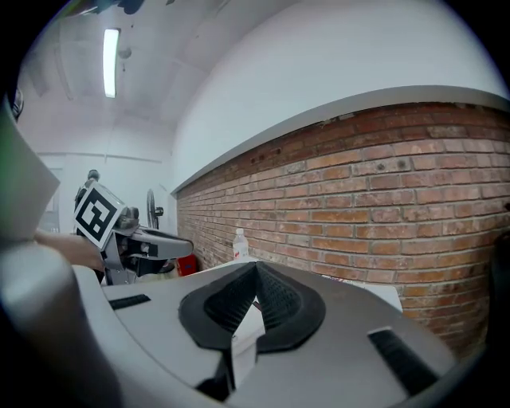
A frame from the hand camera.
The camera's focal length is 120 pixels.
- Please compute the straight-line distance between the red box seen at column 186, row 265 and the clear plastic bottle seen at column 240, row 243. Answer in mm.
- Close to 1161 millimetres.
